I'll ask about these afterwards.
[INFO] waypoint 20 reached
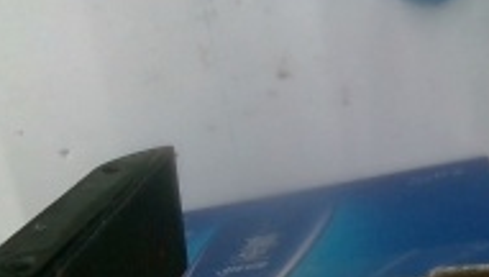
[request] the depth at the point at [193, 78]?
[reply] About 36.9 cm.
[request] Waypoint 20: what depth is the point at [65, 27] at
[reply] About 38.3 cm.
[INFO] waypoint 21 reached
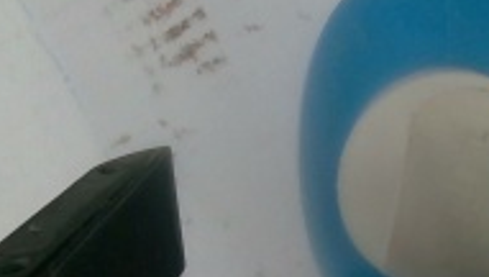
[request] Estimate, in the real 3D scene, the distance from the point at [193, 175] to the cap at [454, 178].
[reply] About 22.7 cm.
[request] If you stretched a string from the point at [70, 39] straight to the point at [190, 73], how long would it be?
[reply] About 6.0 cm.
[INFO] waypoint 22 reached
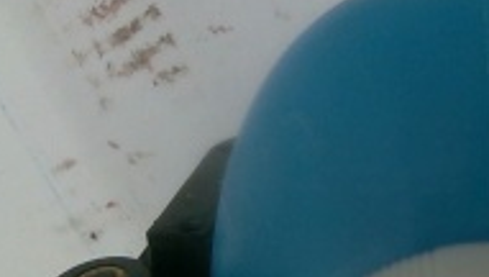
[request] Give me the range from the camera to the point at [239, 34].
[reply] About 21.7 cm.
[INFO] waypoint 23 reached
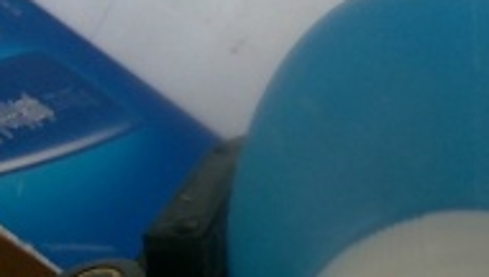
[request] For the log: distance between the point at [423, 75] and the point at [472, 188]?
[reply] About 1.7 cm.
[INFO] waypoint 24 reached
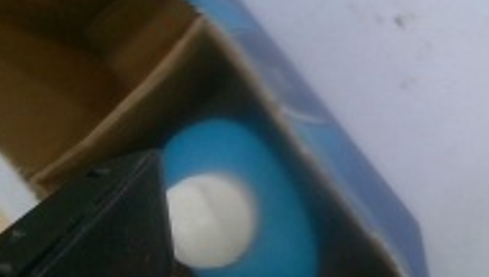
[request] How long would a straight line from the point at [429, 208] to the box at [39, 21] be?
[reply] About 27.3 cm.
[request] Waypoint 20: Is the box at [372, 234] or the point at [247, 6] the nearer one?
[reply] The box at [372, 234].
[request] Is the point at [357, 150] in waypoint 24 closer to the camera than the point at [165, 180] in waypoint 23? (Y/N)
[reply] N.
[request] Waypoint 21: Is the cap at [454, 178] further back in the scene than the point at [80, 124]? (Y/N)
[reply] N.
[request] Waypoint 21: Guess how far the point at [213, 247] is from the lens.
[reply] About 29.4 cm.
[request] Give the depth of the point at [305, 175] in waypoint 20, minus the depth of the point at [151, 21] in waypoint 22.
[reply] 13.9 cm.
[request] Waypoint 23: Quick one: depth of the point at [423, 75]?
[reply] About 7.3 cm.
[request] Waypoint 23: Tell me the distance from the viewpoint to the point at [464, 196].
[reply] About 6.7 cm.
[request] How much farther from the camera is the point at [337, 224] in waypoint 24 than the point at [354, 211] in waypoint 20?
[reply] 6.9 cm.
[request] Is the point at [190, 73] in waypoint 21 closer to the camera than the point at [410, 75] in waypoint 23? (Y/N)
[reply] N.
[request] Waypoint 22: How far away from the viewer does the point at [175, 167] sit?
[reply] About 23.6 cm.
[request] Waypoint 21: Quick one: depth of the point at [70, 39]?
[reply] About 29.0 cm.
